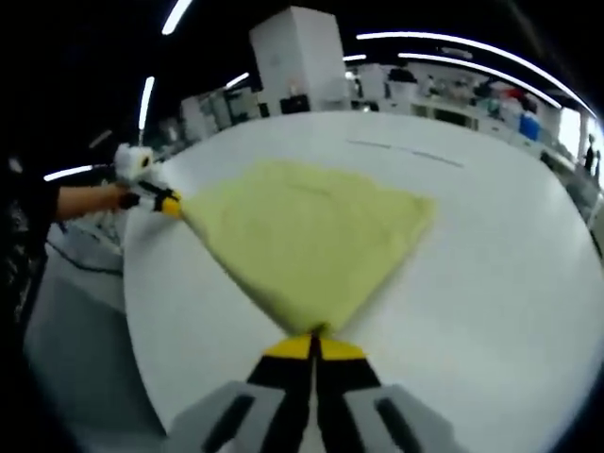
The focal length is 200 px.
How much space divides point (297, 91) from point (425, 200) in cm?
287.9

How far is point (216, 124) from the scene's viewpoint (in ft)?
15.635

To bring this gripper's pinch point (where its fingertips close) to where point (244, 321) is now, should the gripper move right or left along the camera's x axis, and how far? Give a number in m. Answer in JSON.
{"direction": "left", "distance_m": 0.066}

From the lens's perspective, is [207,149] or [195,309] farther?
[207,149]

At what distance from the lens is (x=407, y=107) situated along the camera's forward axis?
1607 millimetres

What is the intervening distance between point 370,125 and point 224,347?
28.61 inches

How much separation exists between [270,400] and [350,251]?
0.144 metres

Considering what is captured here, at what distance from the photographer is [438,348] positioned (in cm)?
10.4

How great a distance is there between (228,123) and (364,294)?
6710 mm

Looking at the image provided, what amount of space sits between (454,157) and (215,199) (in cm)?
50.7

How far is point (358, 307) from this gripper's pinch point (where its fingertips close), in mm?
28

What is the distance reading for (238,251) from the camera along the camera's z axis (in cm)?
20.9

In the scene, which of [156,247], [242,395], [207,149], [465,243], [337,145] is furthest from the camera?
[207,149]

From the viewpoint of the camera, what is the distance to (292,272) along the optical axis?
0.565 feet

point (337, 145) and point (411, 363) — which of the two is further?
point (337, 145)

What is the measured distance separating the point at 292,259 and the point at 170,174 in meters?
0.870

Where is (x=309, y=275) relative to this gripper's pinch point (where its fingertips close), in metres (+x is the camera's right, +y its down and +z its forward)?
(-0.013, -0.031, 0.036)

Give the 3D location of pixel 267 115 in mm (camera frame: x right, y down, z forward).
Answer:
(-728, -2206, 2779)

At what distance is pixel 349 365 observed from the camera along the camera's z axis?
0.257 ft

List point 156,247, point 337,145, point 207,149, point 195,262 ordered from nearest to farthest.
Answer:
point 195,262
point 156,247
point 337,145
point 207,149

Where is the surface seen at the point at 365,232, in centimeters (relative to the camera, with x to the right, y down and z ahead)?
(5.5, -1.3, 19.2)

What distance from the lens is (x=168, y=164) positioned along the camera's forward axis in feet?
3.238

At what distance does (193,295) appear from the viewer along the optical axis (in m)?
0.177

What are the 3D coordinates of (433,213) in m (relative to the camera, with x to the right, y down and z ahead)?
(0.149, -0.039, 0.205)

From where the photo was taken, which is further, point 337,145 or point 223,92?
point 223,92

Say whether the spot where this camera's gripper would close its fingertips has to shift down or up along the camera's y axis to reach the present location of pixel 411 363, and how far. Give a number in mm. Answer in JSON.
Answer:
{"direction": "down", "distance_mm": 24}

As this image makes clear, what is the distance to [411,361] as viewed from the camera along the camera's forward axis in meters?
0.104
